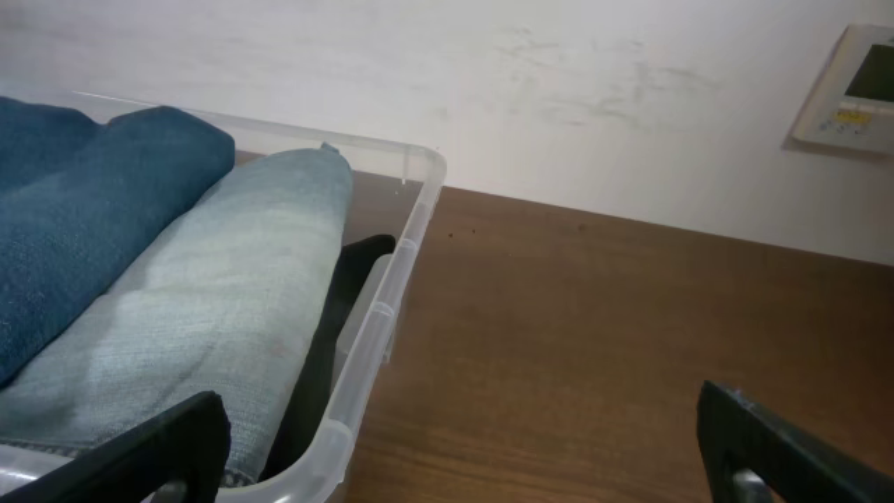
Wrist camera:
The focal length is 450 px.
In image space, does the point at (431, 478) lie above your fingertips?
No.
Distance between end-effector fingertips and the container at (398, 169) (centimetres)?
26.8 cm.
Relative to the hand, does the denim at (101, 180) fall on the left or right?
Should be left.
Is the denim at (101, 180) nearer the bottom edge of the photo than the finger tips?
No.
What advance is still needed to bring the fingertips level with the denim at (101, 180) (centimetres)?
16.5 cm more.
